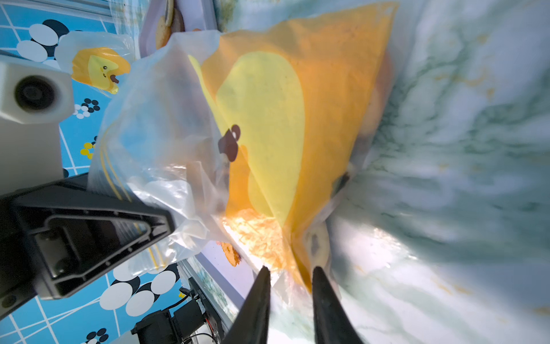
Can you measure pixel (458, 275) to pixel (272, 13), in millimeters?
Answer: 160 mm
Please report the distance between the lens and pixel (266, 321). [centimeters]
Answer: 8.3 cm
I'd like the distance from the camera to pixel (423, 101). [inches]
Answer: 3.0 in
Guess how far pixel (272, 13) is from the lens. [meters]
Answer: 0.120 m
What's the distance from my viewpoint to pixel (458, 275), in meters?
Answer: 0.080 m
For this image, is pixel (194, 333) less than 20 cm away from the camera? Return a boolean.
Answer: false
